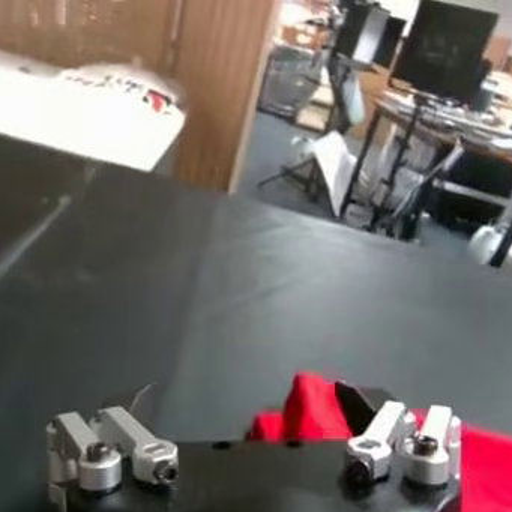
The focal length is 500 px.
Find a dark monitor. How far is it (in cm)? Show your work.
Location: (442, 54)
Opposite edges: (408, 37), (481, 59)
Apparent size = sqrt((481 - 408)^2 + (59 - 37)^2) = 76 px
Real size ≈ 30.9 cm
Depth = focal length * real size / apparent size = 500 * 30.9 / 76 = 203.3 cm
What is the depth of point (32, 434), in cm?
23.9
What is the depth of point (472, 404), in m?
0.359
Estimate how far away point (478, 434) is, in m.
0.296
